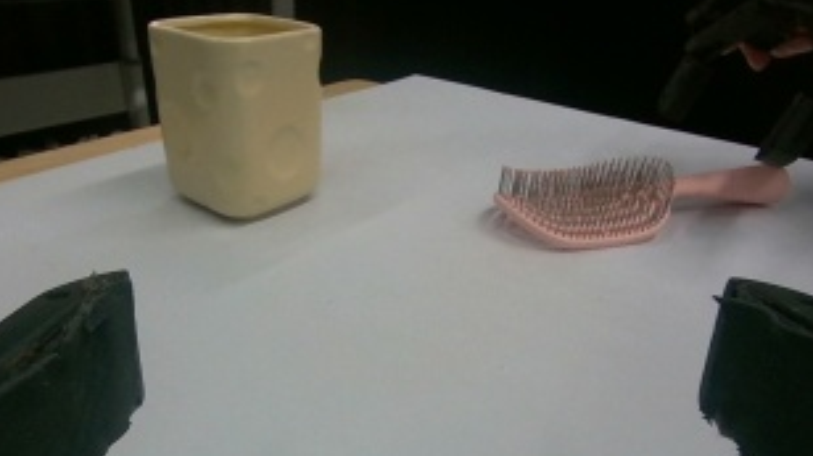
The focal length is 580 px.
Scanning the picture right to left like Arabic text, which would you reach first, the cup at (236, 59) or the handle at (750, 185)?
The handle.
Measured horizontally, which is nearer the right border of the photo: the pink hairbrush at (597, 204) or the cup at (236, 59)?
The pink hairbrush.
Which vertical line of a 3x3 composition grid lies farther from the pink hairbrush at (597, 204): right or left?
Left.
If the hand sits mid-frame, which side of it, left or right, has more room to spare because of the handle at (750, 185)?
Left.
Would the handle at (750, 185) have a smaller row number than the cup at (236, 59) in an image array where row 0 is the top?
No.
